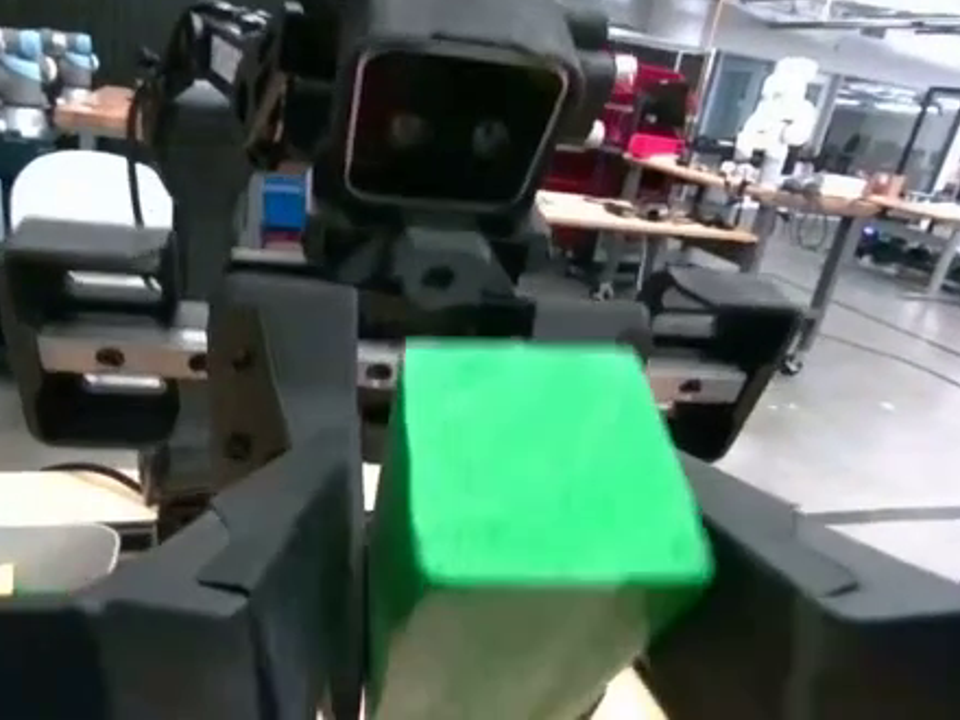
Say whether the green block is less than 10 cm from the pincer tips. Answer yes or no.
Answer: Yes.
